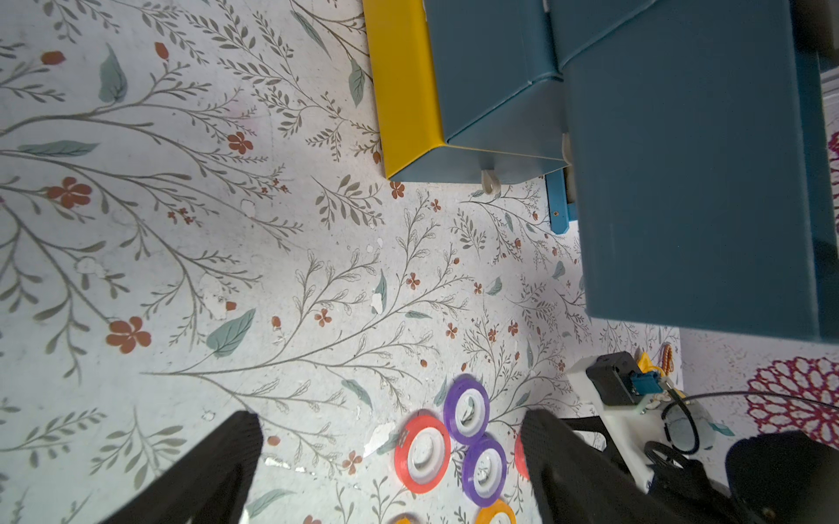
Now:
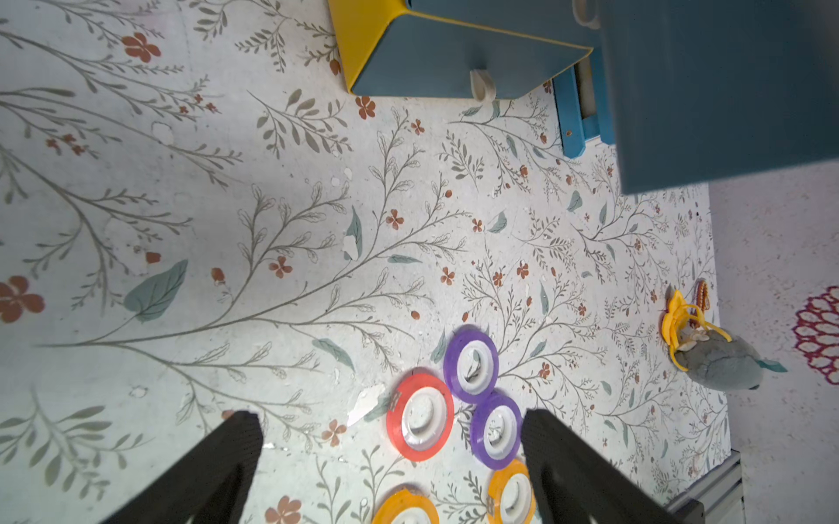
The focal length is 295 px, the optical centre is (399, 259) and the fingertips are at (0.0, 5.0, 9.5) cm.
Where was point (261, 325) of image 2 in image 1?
[304, 365]
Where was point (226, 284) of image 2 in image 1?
[281, 330]
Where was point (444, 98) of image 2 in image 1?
[457, 183]
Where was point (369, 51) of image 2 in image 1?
[411, 161]
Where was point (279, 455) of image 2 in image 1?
[307, 479]
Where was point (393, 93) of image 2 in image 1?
[420, 180]
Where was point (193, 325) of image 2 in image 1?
[254, 362]
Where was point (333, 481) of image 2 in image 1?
[347, 505]
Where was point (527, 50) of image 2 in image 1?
[526, 161]
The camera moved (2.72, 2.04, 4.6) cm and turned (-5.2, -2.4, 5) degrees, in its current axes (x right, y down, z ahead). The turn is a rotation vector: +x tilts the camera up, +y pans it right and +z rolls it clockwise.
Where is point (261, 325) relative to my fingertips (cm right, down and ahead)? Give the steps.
In image 1: (304, 365)
Lens distortion: small
With the camera's turn undone = (304, 365) rotated by (5.2, 2.4, -5) degrees = (328, 342)
Parallax in x = 328 - 261 = 67 px
Pixels from centre = 328 - 399 = -71 px
Depth = (focal length * move right - pixels from centre * move ahead) / parallax = (295 * 2.72 - (-71) * 4.6) / 67 = (802.4 - (-326.6)) / 67 = 1129 / 67 = 16.9 cm
Right of the camera ≈ -7.9 cm
Down from the camera ≈ 3.5 cm
Offset = (right, down, depth) - fingertips = (-7.9, 3.5, 16.9) - (0.0, 5.0, 9.5) = (-7.9, -1.5, 7.4) cm
Would the fingertips close on that exact spot? no
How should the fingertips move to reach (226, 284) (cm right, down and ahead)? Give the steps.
In image 1: (281, 330)
Lens distortion: small
With the camera's turn undone = (281, 330) rotated by (5.2, 2.4, -5) degrees = (302, 310)
Parallax in x = 302 - 226 = 76 px
Pixels from centre = 302 - 399 = -97 px
Depth = (focal length * move right - pixels from centre * move ahead) / parallax = (295 * 2.72 - (-97) * 4.6) / 76 = (802.4 - (-446.2)) / 76 = 1248.6 / 76 = 16.4 cm
Right of the camera = (x - centre x) * depth / focal length = (226 - 399) * 16.4 / 295 = -9.6 cm
Down from the camera = (y - centre y) * depth / focal length = (284 - 259) * 16.4 / 295 = 1.4 cm
Offset = (right, down, depth) - fingertips = (-9.6, 1.4, 16.4) - (0.0, 5.0, 9.5) = (-9.6, -3.6, 6.9) cm
Would the fingertips close on that exact spot? no
